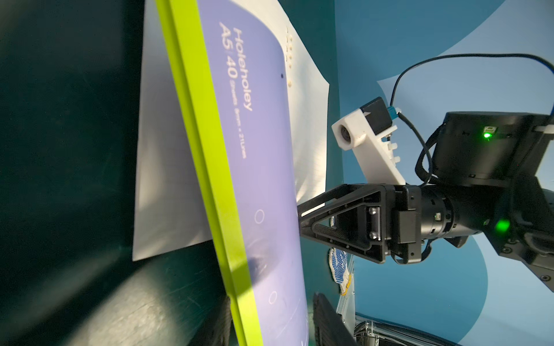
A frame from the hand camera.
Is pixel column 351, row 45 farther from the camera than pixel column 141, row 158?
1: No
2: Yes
2
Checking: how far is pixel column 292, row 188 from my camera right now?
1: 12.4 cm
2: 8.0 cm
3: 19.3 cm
1
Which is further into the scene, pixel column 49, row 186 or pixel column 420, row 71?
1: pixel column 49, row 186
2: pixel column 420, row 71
2
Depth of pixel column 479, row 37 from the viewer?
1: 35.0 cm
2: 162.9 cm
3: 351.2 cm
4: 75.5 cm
1
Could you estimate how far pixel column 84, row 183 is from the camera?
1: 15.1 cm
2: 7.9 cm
2
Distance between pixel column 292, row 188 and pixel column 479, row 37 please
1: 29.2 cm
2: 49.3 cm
2
